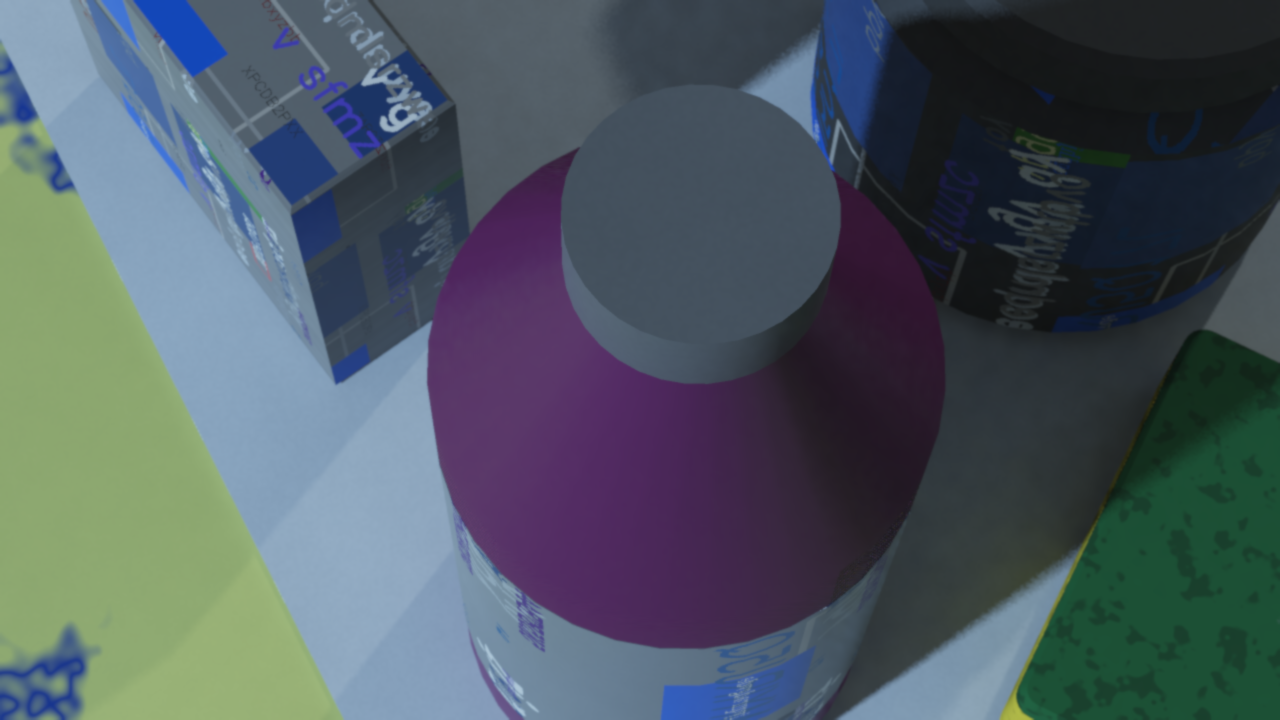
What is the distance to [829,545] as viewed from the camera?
34.0 cm

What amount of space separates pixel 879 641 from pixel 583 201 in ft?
0.558

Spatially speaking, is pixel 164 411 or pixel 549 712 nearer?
pixel 549 712

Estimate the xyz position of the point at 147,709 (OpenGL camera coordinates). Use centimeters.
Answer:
(-7.8, -5.5, -45.2)

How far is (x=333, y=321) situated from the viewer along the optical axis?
44.4 cm

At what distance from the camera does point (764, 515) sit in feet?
1.090

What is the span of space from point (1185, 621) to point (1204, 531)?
15 millimetres

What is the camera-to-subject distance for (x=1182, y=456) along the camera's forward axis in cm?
44.1

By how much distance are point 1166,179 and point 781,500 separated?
0.105 meters

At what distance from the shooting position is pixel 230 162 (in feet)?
1.369

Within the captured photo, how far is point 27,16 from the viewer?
1.611 ft

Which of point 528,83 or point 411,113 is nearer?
point 411,113

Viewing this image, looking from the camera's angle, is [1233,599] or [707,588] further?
[1233,599]

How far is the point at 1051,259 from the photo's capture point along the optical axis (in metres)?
0.439

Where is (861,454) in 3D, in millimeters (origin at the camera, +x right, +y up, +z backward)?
(26, -11, -336)

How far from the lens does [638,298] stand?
0.989 feet

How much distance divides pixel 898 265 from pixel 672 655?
57 mm
